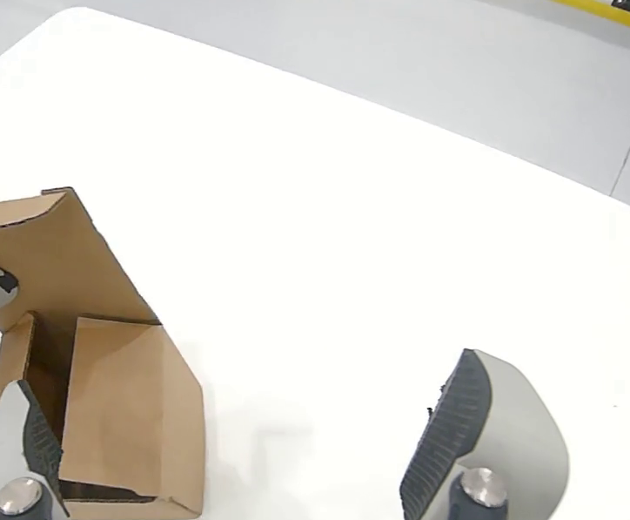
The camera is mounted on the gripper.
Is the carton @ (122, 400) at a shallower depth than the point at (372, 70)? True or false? True.
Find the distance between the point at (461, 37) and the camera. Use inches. Somewhere near 61.6 inches.
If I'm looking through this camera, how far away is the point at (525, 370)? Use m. 0.260 metres from the camera.
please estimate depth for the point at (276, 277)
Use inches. Depth: 11.6 inches.
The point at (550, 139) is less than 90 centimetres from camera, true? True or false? False.
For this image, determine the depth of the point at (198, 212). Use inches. Looks like 13.0 inches.
